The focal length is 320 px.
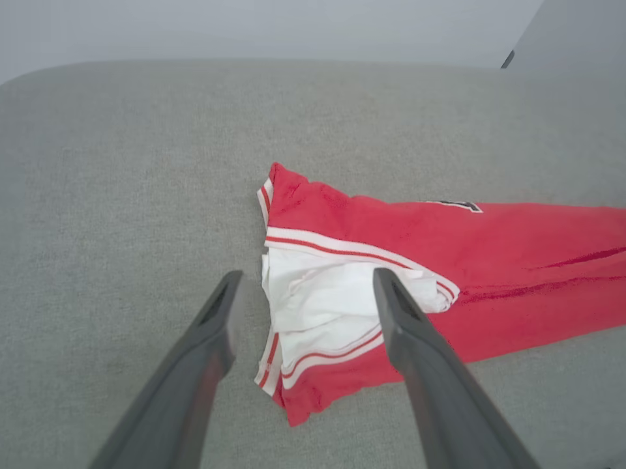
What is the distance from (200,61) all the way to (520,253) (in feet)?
1.40

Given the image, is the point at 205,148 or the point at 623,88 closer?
the point at 205,148

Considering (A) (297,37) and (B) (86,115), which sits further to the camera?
(A) (297,37)

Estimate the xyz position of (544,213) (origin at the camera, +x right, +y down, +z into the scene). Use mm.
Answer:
(239, -21, 324)

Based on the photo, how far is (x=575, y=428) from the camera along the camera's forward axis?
25.4 centimetres

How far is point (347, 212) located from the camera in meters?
0.27

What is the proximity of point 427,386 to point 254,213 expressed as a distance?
24.5 centimetres

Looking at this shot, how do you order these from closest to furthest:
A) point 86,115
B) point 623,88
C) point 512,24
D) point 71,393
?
point 71,393 < point 86,115 < point 623,88 < point 512,24

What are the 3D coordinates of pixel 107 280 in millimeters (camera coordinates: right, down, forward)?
(-166, 37, 255)

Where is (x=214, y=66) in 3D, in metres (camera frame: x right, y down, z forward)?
(-0.121, -0.207, 0.401)

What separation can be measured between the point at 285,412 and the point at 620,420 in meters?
0.30

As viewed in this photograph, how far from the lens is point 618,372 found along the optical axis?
0.919 feet

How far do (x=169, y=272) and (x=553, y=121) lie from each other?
1.645ft

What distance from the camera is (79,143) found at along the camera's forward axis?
0.32 meters

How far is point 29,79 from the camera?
0.37 metres

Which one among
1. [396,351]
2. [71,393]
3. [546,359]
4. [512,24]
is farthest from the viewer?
[512,24]

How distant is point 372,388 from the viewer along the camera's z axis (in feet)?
0.80

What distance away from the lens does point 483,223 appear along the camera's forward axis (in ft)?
0.98

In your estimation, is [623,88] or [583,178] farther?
[623,88]

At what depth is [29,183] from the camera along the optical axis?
0.29 metres

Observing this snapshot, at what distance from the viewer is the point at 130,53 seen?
0.57m

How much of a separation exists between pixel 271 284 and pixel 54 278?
177 millimetres
